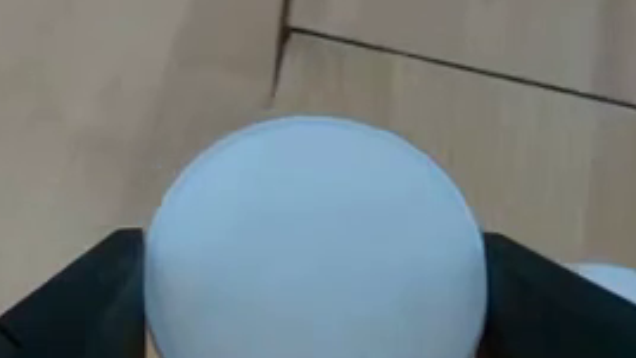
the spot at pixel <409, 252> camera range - 4.1 inches
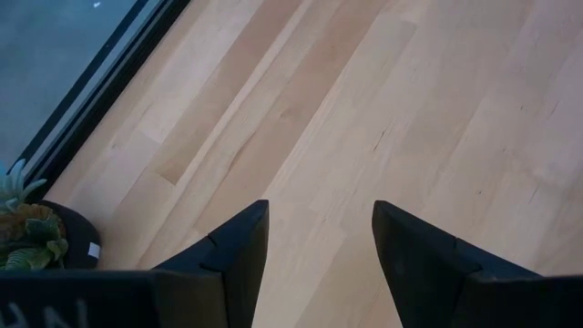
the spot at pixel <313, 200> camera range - 11.7 inches
